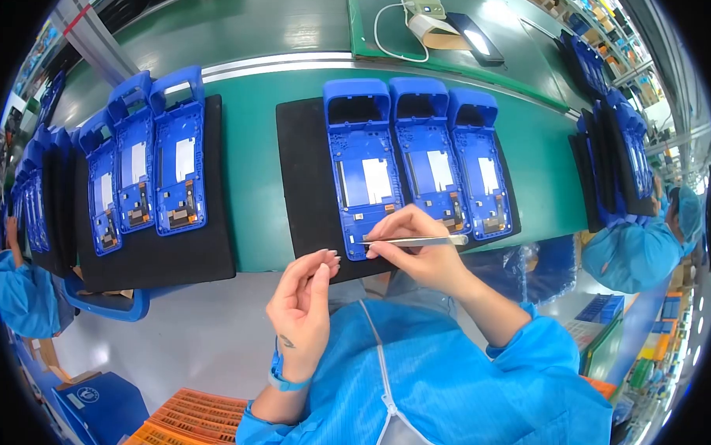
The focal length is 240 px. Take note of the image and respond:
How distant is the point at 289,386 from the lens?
219 mm

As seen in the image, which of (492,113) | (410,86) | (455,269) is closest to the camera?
(455,269)

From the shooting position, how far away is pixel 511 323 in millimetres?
251

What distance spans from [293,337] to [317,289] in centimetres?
5.3

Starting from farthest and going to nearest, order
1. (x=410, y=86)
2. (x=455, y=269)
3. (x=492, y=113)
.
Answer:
1. (x=492, y=113)
2. (x=410, y=86)
3. (x=455, y=269)

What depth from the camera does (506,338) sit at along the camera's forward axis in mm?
261

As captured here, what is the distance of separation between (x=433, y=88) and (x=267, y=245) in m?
0.295

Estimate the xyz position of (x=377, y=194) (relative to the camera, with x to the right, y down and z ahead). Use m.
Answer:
(0.026, -0.034, 0.291)

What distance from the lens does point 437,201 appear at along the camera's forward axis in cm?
30.1

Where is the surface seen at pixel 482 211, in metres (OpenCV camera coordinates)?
(0.181, -0.015, 0.309)

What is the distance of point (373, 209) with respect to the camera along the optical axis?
0.287m

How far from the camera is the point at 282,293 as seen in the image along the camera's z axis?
0.708 ft

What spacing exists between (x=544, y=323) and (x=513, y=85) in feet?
1.562

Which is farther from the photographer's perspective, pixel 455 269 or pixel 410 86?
pixel 410 86

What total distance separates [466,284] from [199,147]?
0.357 m

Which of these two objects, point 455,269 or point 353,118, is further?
point 353,118

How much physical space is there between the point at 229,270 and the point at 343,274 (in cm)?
14.1

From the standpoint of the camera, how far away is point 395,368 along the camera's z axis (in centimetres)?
24.8

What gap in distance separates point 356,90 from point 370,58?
0.129 metres

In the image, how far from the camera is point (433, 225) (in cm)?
23.1

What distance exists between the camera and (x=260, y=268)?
0.897 ft

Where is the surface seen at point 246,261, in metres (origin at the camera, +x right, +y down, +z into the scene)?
(-0.135, 0.048, 0.274)
